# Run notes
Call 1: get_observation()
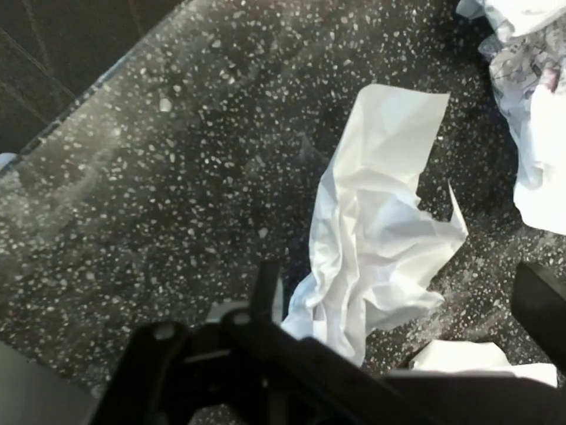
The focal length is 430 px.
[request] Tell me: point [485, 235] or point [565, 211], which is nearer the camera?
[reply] point [565, 211]
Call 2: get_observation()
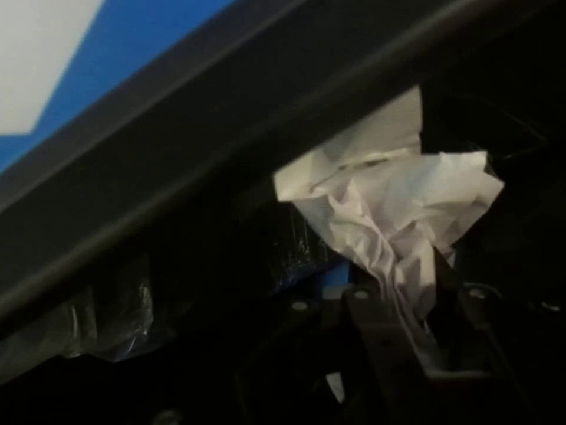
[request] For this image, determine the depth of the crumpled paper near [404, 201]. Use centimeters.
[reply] ~13.6cm
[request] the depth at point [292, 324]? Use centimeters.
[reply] ~11.5cm
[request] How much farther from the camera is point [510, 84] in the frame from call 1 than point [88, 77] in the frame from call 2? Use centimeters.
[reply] 10.5cm
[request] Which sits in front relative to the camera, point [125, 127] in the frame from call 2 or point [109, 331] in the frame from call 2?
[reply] point [125, 127] in the frame from call 2
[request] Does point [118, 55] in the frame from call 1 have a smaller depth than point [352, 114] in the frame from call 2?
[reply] no
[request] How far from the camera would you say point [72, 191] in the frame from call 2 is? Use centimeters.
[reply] ~9.0cm
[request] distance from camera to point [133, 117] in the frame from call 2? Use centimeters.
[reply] ~8.5cm
